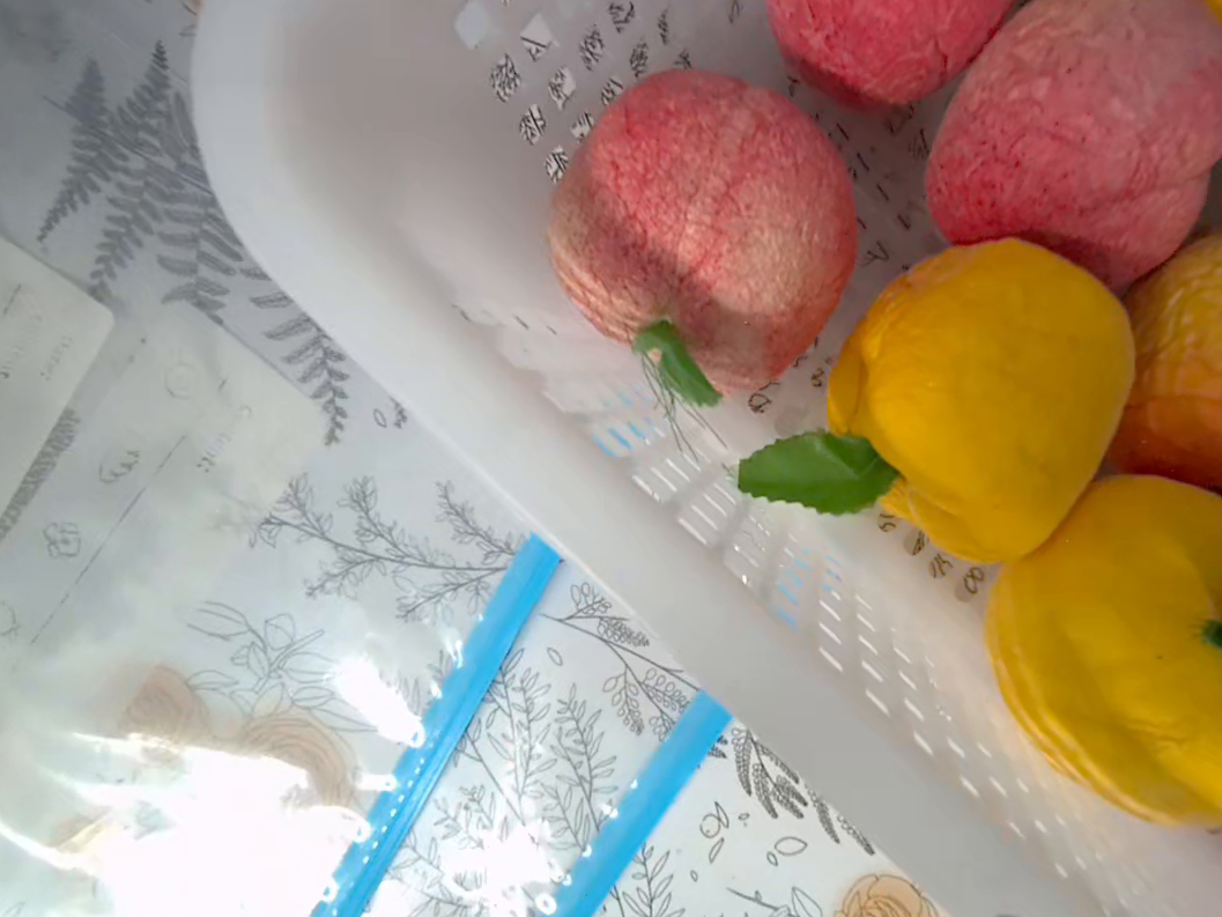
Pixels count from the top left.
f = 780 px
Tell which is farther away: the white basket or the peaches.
The peaches.

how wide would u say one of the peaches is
Approximately 5.5 centimetres.

